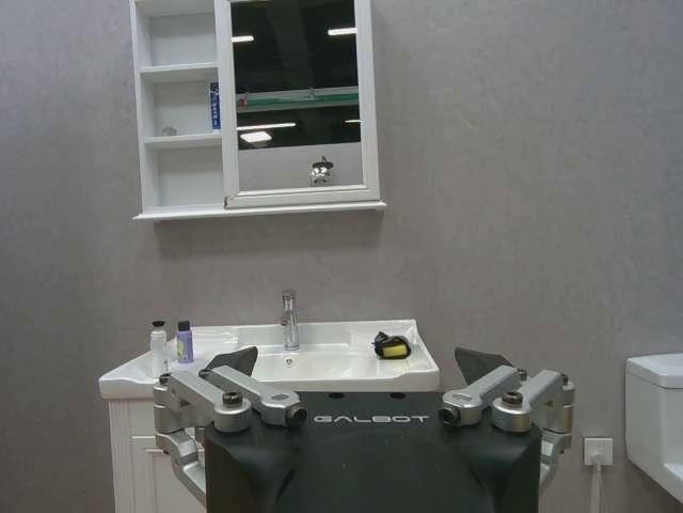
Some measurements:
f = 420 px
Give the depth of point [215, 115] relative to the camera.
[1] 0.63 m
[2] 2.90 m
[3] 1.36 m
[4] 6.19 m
[3] 1.36 m

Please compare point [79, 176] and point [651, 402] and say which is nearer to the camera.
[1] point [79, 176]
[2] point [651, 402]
[2] point [651, 402]

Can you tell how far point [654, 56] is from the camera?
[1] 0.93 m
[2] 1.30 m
[2] 1.30 m

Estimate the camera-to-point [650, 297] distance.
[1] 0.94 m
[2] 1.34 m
[2] 1.34 m

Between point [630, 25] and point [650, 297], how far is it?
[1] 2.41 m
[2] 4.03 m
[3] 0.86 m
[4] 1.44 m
[3] 0.86 m

